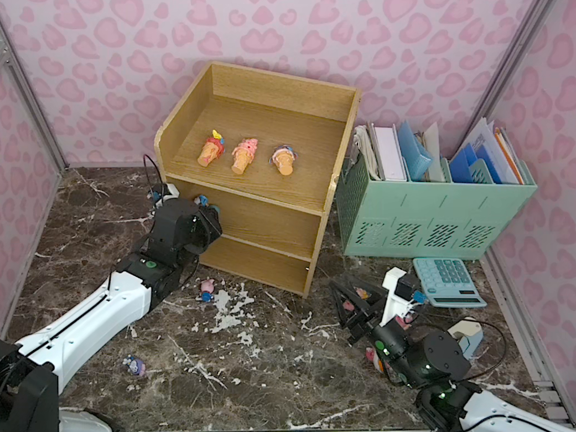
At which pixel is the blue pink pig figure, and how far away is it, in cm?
(207, 286), 95.3 cm
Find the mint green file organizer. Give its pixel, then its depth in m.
(379, 217), 0.909 m
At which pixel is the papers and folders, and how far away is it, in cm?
(396, 152), 88.1 cm
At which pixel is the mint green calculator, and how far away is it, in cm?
(449, 282), 96.2 cm
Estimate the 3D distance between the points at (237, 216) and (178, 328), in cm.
28.0
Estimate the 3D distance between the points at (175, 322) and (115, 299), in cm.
41.0
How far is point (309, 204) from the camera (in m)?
0.725
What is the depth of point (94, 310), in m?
0.521
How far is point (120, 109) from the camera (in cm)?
113.1
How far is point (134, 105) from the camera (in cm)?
112.5
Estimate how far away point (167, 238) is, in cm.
63.5
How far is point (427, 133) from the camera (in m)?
0.967
